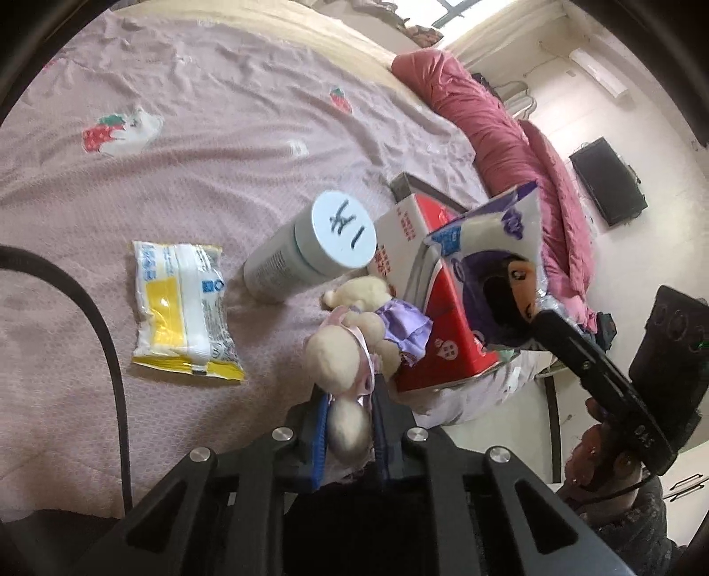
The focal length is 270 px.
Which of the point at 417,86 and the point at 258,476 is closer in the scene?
the point at 258,476

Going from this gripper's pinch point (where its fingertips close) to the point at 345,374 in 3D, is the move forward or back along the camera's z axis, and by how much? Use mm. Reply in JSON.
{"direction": "back", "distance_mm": 39}

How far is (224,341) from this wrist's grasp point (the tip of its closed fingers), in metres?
0.087

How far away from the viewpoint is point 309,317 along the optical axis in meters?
0.227

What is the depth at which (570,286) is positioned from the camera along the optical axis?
0.590 metres

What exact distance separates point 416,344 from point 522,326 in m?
0.065

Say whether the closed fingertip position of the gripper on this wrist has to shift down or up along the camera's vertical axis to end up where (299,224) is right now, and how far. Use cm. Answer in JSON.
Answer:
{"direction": "up", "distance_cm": 8.1}

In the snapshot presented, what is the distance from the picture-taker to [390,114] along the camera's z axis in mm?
516

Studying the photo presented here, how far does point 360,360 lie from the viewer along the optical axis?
0.329 feet

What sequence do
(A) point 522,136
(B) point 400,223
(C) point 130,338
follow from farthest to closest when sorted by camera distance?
(A) point 522,136 → (B) point 400,223 → (C) point 130,338

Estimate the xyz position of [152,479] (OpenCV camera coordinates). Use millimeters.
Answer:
(-127, 109, 113)

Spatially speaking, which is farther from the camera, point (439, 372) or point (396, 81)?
point (396, 81)

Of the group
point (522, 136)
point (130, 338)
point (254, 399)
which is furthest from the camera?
point (522, 136)

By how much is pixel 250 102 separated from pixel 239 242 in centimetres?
23.7

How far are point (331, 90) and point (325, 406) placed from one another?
54.9cm

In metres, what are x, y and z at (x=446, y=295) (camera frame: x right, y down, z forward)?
(0.080, -0.011, 0.219)

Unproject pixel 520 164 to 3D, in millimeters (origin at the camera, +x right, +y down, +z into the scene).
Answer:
(595, -508, 722)

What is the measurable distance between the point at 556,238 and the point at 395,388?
78.6 cm

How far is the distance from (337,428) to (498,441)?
156.4 centimetres

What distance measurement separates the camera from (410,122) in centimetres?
58.7

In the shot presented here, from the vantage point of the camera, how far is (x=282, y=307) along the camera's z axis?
0.215m

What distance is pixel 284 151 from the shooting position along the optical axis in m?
0.276

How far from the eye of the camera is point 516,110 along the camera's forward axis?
2.224m

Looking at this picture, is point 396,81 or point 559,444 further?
point 559,444

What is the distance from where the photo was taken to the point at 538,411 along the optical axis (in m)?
1.730

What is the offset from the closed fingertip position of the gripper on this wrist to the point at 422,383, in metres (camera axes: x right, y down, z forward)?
(0.065, 0.033, 0.105)

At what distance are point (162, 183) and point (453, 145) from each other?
79.9 centimetres
